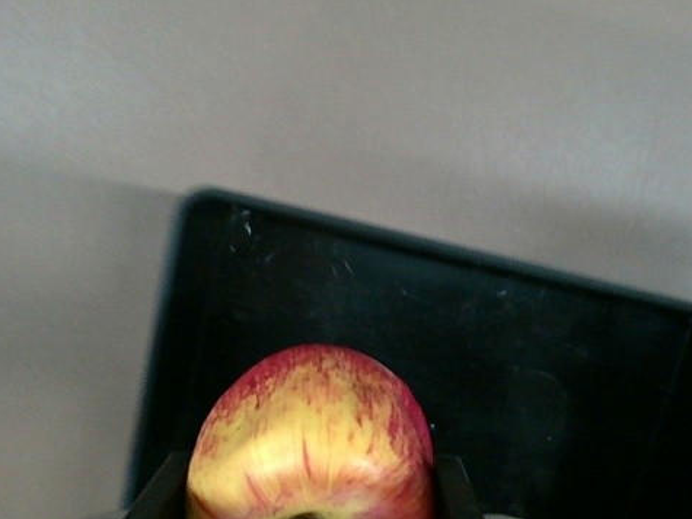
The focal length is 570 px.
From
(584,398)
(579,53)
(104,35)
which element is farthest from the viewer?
(584,398)

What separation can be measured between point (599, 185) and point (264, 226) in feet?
0.662

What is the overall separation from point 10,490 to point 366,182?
0.927 feet

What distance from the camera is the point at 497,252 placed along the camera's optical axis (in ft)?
1.117

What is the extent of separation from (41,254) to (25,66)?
0.101m

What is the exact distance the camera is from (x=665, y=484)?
1.139ft

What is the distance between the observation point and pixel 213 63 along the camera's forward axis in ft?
1.025

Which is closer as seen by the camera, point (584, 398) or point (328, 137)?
point (328, 137)

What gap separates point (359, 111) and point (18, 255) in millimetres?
208

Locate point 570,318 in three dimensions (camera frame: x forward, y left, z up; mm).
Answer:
(349, -140, -37)

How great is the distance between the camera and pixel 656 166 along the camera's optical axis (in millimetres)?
342

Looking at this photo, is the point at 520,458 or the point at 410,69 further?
the point at 520,458

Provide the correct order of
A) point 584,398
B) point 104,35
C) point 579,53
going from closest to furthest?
1. point 104,35
2. point 579,53
3. point 584,398

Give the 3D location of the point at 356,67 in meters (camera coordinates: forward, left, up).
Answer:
(0.319, -0.006, 0.107)

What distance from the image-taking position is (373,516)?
4.98 inches

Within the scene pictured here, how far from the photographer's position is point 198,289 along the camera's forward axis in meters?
0.318

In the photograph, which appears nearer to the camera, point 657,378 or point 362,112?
point 362,112

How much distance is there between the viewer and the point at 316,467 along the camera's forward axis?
12.5 centimetres

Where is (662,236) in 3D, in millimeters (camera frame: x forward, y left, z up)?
(349, -197, 14)

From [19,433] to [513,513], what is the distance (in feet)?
1.027

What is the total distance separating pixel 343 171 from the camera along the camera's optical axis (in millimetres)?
326

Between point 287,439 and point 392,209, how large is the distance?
21.9 cm

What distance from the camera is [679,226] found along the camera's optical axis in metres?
0.349
